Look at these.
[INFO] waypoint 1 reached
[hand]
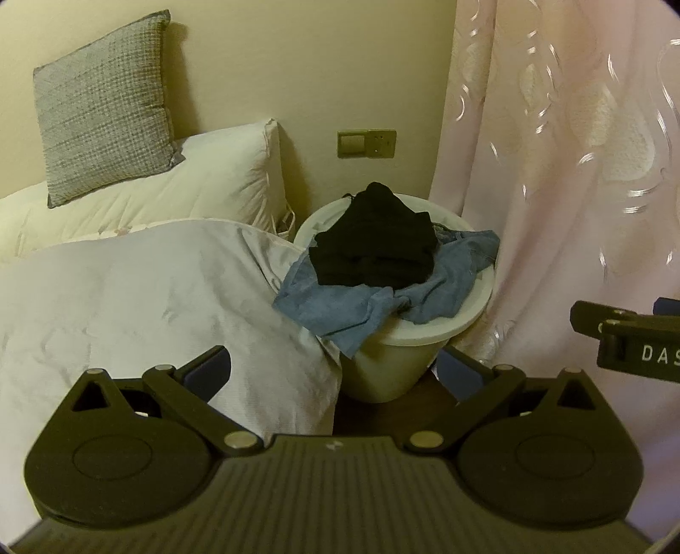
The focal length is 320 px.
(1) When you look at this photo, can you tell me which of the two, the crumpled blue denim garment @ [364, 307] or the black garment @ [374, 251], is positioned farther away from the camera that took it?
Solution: My answer is the black garment.
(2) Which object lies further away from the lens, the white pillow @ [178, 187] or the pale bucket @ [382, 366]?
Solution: Probably the pale bucket.
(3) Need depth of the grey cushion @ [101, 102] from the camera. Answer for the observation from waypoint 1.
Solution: It's about 376 mm away.
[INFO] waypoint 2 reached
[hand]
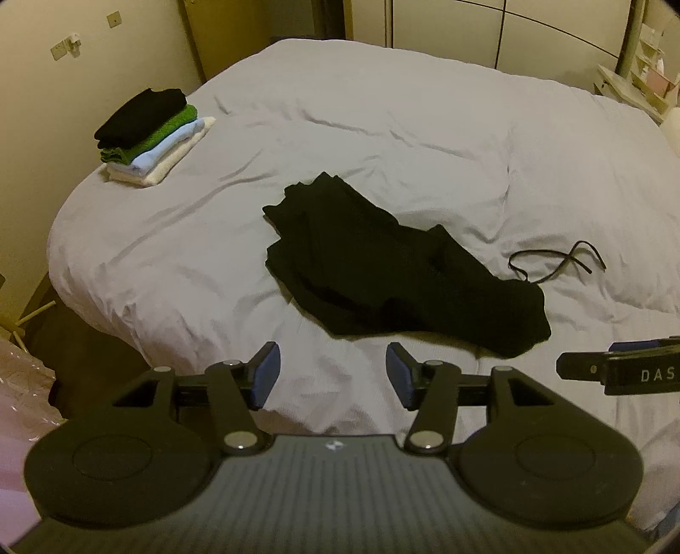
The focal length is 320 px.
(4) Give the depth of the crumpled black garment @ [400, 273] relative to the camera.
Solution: Roughly 435 mm from the viewpoint.
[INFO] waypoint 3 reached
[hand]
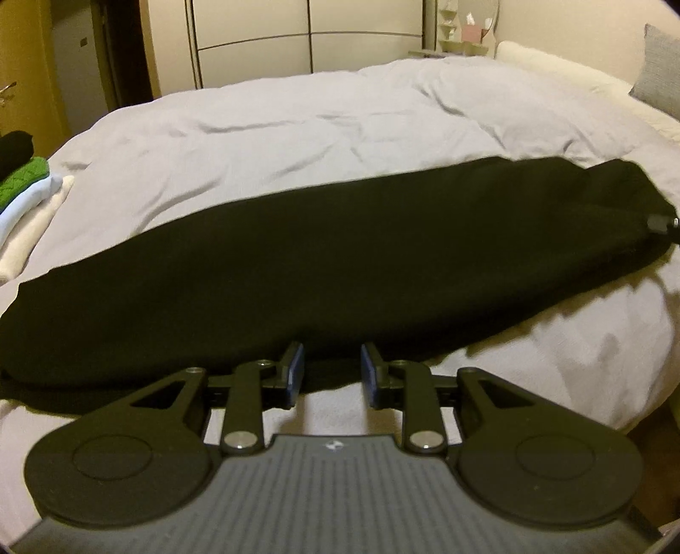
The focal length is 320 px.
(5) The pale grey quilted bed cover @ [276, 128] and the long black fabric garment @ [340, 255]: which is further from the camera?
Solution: Looks like the pale grey quilted bed cover.
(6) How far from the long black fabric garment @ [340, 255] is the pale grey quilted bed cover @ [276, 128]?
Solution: That's roughly 439 mm.
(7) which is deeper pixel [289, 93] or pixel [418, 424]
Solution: pixel [289, 93]
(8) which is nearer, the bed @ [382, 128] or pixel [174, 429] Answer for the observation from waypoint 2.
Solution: Closer: pixel [174, 429]
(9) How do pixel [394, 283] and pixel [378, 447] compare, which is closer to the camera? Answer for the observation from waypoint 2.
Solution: The nearer one is pixel [378, 447].
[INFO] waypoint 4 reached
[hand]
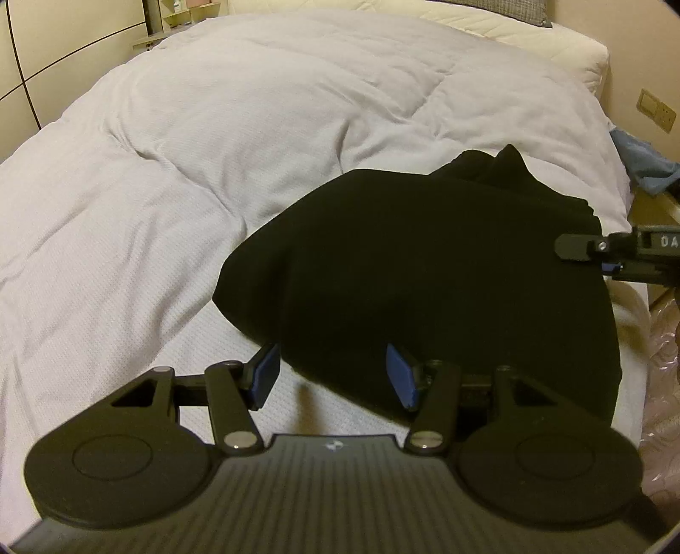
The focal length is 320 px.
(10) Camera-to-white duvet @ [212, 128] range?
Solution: The white duvet @ [212, 128] sits about 359 mm away.
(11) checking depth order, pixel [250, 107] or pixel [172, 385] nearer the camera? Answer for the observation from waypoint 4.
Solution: It looks like pixel [172, 385] is nearer.
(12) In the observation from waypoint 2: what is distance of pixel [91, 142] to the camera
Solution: About 1261 mm from the camera.
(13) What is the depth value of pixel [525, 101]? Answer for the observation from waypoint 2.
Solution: The depth is 797 mm.
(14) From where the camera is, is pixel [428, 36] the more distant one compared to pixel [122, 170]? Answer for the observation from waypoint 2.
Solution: yes
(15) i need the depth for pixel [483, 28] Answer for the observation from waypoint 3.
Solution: Roughly 1447 mm.
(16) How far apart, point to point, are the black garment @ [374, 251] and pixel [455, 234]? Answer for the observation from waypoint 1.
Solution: I'd say 214 mm.
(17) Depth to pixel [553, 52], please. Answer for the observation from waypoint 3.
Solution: That's 1033 mm.
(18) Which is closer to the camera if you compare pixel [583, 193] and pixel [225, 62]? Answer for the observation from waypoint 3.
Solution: Pixel [583, 193] sits closer.
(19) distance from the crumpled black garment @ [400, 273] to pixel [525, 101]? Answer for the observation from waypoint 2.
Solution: Best guess: 894 mm.
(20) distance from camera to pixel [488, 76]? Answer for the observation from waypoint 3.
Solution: About 663 mm from the camera.
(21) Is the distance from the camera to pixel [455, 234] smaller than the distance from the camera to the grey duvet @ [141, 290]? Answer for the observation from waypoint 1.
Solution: no
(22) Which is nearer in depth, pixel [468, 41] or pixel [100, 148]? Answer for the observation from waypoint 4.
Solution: pixel [100, 148]
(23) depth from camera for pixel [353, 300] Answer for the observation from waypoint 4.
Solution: Close to 157 mm.
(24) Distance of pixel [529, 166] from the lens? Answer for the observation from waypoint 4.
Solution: It's about 327 mm away.
